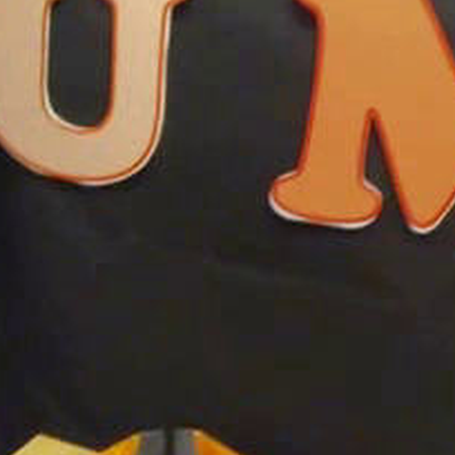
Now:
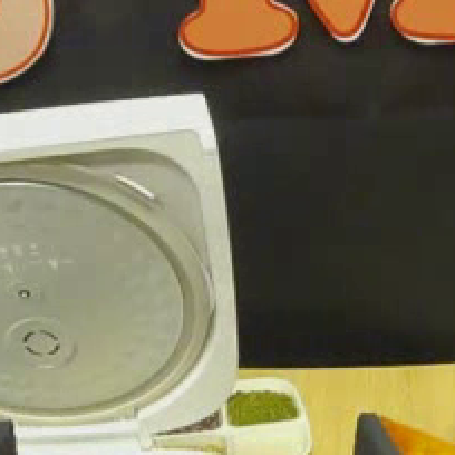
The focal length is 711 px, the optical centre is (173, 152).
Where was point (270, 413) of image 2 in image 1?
out of view
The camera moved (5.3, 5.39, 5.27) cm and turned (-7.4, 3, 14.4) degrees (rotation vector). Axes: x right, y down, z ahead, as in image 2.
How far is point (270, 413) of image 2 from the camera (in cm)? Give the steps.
Match in image 1: out of view, so can't triangulate
Estimated depth: about 64.4 cm
